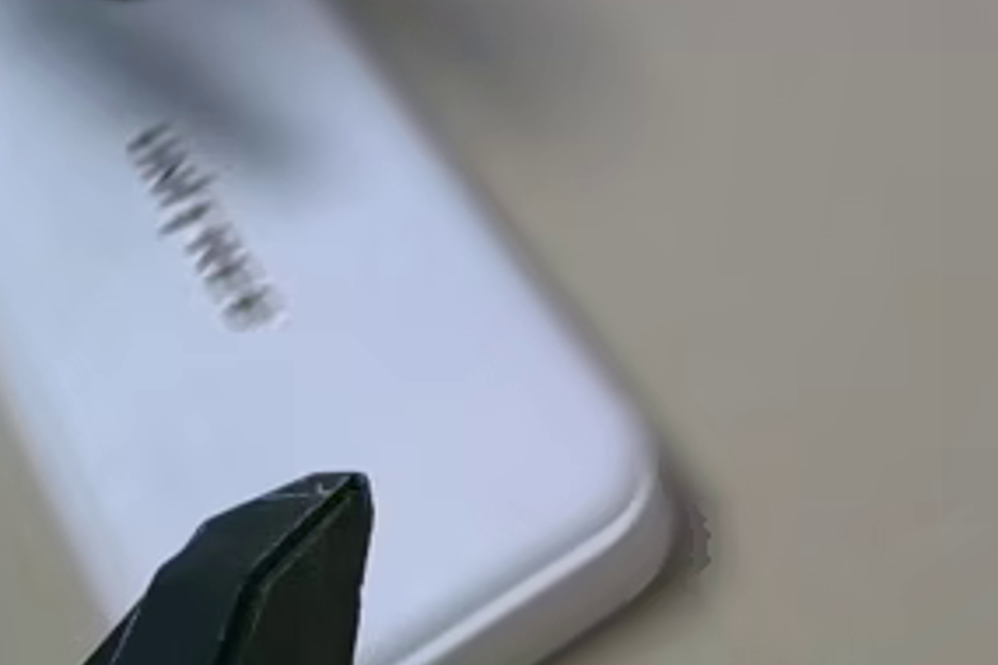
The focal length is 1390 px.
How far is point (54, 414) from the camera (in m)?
0.256
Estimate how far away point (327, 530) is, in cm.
10.8
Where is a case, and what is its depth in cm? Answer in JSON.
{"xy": [267, 271], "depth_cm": 26.3}
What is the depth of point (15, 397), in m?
0.260
